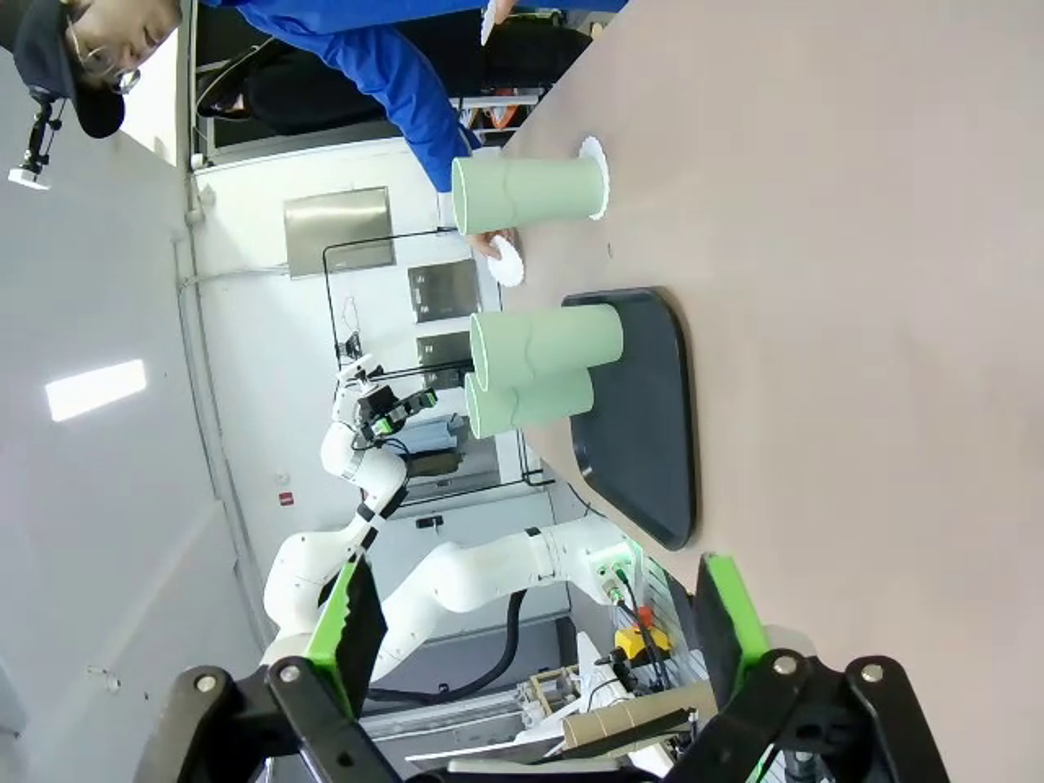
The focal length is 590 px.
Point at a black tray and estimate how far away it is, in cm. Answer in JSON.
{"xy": [632, 444], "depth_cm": 66.4}
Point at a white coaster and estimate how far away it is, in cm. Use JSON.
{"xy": [592, 150], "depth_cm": 62.0}
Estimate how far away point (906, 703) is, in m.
0.079
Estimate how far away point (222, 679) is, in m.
0.092
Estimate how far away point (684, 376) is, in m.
0.514
